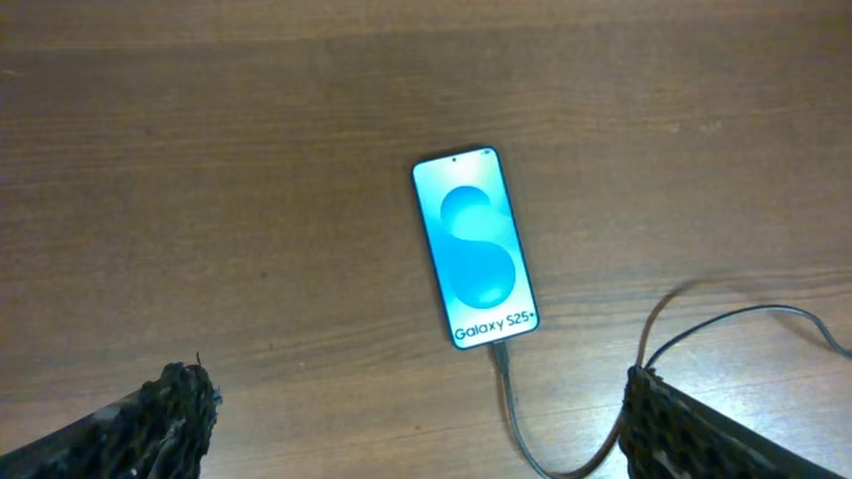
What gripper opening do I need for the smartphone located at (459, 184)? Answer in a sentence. A gripper closing on the smartphone located at (459, 184) needs an opening of about 74 mm.
